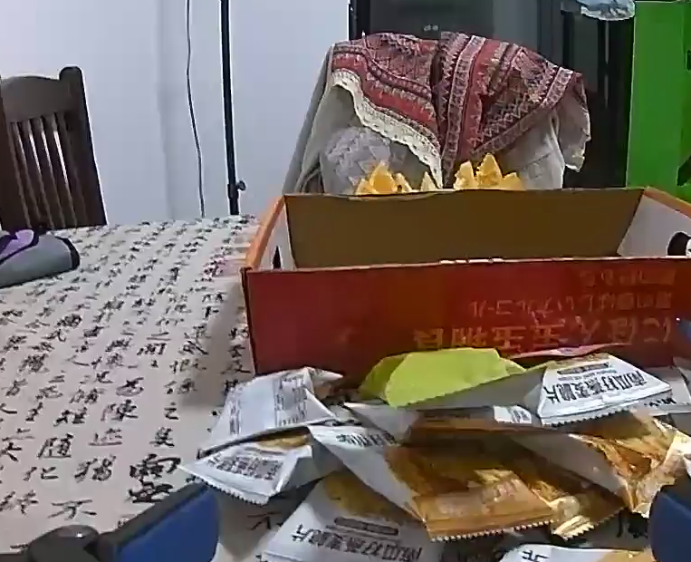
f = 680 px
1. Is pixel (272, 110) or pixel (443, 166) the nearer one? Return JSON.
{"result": "pixel (443, 166)"}
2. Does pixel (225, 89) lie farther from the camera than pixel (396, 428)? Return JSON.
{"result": true}
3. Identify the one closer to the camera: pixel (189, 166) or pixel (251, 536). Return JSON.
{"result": "pixel (251, 536)"}
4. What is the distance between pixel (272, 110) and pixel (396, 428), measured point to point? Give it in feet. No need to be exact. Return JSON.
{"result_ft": 6}
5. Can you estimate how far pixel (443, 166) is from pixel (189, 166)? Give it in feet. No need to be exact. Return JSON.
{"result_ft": 3}
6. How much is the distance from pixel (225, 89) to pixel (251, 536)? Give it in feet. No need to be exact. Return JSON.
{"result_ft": 6}
